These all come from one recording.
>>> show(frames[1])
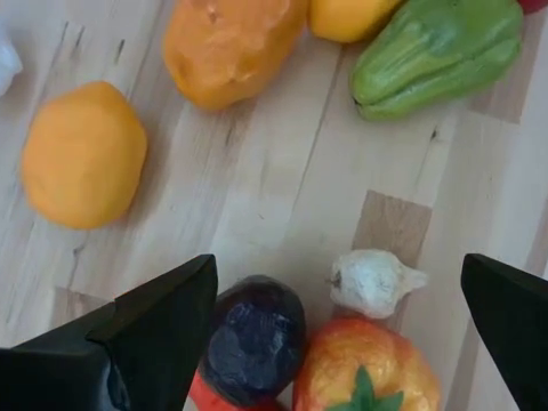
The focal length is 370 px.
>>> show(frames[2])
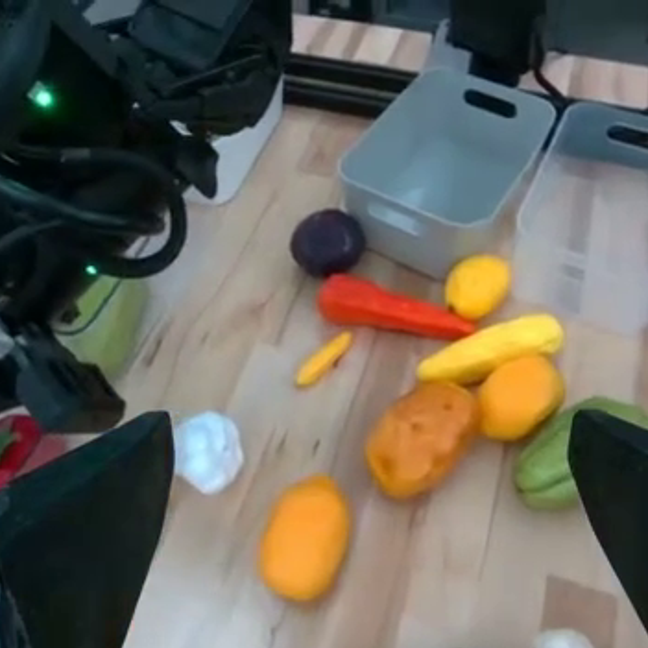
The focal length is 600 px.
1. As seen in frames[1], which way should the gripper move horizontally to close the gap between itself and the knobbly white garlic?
right
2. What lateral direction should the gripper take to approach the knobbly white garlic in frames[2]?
left
